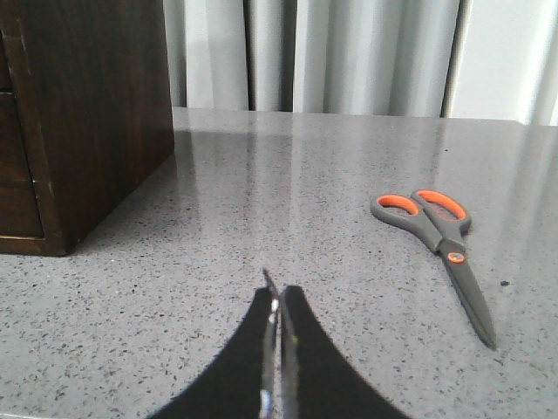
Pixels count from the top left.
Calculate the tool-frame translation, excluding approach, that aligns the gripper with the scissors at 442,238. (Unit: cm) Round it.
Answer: Right by 12 centimetres / down by 7 centimetres.
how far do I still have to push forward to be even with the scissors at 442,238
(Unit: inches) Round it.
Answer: ~7 inches.
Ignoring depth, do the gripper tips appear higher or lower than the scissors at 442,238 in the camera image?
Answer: Lower.
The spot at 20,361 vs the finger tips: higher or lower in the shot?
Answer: Lower.
